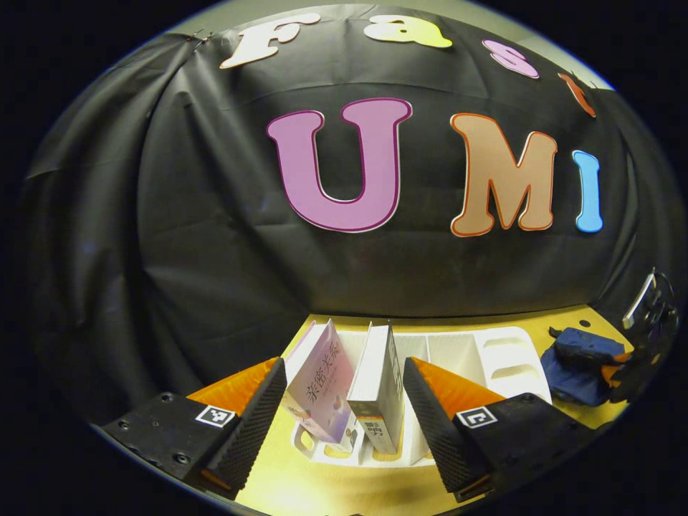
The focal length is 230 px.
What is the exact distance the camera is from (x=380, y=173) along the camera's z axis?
0.403 m

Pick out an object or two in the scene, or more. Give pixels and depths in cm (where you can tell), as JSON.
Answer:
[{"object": "blue schoolbag", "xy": [574, 366]}, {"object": "white book", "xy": [379, 383]}, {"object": "pink-covered book", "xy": [319, 383], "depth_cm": 25.0}, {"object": "white bookshelf", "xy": [504, 355], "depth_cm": 26.0}]

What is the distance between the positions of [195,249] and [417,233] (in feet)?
1.760

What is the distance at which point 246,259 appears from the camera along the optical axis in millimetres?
588

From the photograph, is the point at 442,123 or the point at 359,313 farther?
the point at 359,313

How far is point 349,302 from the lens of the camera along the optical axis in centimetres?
63.3

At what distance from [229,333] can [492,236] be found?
74.9 centimetres

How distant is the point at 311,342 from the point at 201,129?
621 mm

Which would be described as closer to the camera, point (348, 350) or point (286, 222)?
point (348, 350)

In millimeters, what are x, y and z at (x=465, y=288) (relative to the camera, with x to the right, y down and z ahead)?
(323, 92, 544)

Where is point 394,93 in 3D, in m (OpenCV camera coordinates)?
(0.103, -0.394, 0.354)

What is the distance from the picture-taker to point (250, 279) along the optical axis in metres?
0.602

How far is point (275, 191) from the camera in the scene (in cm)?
50.9

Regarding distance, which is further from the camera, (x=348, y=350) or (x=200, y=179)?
(x=200, y=179)

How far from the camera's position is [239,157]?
0.473 metres

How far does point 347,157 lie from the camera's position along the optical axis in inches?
16.75

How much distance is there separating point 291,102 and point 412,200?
37.5cm

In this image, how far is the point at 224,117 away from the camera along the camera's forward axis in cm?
42.3
